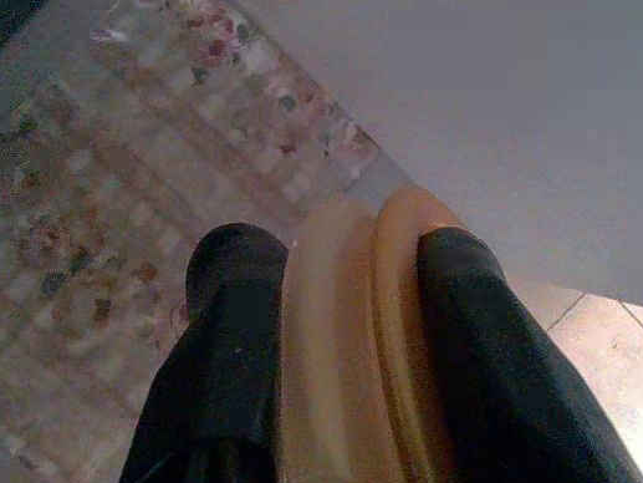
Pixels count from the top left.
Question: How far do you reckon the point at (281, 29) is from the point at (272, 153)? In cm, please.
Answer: 15.2 cm

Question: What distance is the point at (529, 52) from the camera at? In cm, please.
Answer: 25.4 cm

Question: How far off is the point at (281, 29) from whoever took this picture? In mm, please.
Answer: 574 mm

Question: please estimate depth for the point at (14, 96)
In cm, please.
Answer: 63.0 cm

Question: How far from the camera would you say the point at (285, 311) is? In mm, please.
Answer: 70 mm

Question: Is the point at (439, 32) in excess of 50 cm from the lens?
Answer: no

